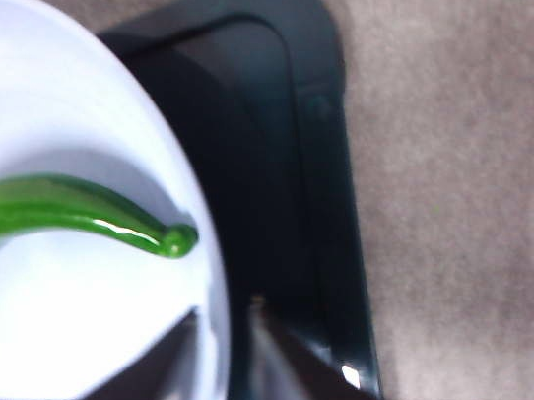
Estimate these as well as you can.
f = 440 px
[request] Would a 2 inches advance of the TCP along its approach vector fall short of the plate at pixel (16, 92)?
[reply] yes
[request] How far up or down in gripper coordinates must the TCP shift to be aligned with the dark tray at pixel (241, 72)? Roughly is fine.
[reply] up: 7 centimetres
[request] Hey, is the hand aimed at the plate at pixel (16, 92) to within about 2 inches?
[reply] no
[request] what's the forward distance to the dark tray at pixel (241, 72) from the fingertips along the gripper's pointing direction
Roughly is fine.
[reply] 4 centimetres
